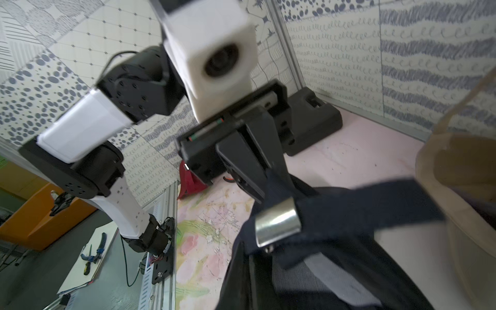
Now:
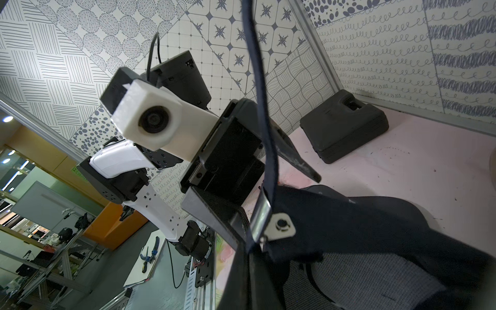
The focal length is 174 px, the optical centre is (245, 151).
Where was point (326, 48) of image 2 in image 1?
[293, 44]
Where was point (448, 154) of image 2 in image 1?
[385, 151]
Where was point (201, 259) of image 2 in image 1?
[158, 254]
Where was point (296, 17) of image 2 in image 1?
[268, 6]
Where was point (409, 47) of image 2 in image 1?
[364, 55]
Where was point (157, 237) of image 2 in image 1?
[104, 233]
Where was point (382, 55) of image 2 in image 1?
[342, 59]
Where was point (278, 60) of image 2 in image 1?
hidden
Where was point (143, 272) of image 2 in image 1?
[86, 274]
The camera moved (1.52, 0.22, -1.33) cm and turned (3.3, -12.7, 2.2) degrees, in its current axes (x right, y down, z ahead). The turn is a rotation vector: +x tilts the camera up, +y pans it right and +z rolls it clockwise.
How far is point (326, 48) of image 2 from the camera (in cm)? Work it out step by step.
Same point in image 1: (293, 44)
Lens distortion: small, but non-square pixels can throw off triangulation
Depth ≈ 67.2 cm
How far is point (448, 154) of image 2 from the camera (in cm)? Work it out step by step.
Same point in image 1: (385, 151)
Lens distortion: small
With the camera's turn undone = (385, 151) rotated by (-3.3, 12.7, -2.2) degrees = (464, 155)
Disparity in x = 464 − 448 = 16 px
Pixels from centre = 464 − 245 = 219 px
Depth = (focal length × move right − pixels from centre × move ahead) ÷ disparity = (174 × 1.52 − 219 × (-1.33)) ÷ 16 = (264.48 − (-291.27)) ÷ 16 = 555.75 ÷ 16 = 34.7 cm
